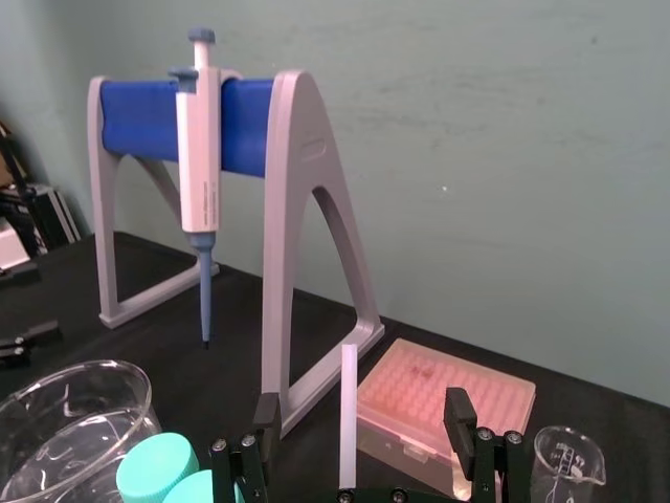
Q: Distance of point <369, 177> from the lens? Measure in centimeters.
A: 73.3
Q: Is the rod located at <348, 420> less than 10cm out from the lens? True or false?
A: False.
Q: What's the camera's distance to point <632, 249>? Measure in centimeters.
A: 55.1
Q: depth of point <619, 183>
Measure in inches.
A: 20.7
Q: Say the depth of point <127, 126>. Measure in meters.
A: 0.408
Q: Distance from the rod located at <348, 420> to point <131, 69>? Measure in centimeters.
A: 106.8
